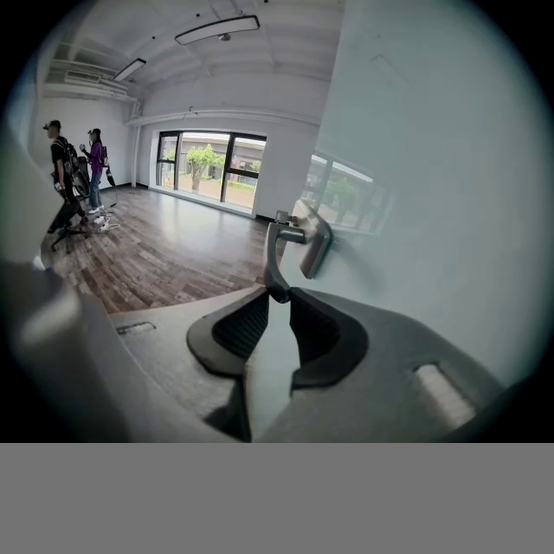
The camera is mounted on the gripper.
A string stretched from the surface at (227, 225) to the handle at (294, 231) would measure 254 cm.
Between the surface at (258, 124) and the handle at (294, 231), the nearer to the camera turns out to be the handle at (294, 231).
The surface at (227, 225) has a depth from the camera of 247 cm.
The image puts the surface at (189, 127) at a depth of 268 cm.
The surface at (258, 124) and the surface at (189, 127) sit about 202 cm from each other.
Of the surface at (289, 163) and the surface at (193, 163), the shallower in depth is the surface at (289, 163).
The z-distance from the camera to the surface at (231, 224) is 256 cm.
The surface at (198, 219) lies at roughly 242 cm from the camera.
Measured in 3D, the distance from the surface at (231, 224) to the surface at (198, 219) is 70 cm.
